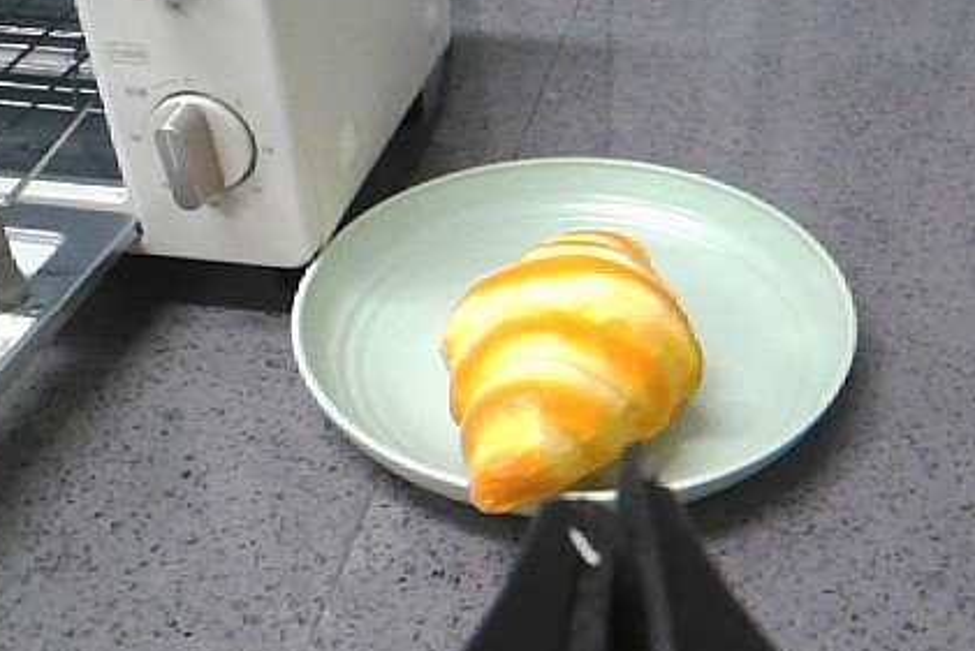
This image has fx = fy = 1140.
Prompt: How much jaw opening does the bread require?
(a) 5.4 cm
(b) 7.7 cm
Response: (b)

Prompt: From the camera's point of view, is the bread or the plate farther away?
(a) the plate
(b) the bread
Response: (a)

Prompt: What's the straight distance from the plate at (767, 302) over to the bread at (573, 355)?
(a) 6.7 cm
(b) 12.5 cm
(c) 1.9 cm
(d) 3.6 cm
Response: (b)

